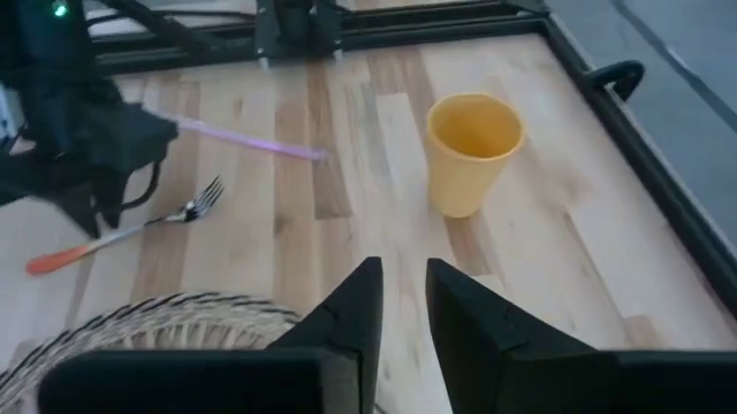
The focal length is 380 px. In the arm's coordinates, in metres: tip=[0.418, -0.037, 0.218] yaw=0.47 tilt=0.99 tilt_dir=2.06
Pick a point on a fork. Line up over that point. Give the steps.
Fork: pixel (128, 231)
Spot straight below the gripper: (389, 401)
Error right in the picture ≈ -0.261 m
Error up in the picture ≈ 0.151 m
Picture right, in the arm's axes = (cos(yaw), sin(yaw)) = (cos(0.47), sin(0.47)) = (0.892, 0.453)
Picture up, in the arm's axes = (-sin(yaw), cos(yaw)) = (-0.453, 0.892)
Move = error right * picture right + error up * picture up = -0.261 * (0.892, 0.453) + 0.151 * (-0.453, 0.892) = (-0.301, 0.016) m
New position = tip + move = (0.418, -0.037) + (-0.301, 0.016) = (0.117, -0.021) m
Distance to move = sqrt((-0.301)^2 + 0.016^2) = 0.301 m
Already lined up (within 0.02 m)? 0.301 >= 0.02, so no
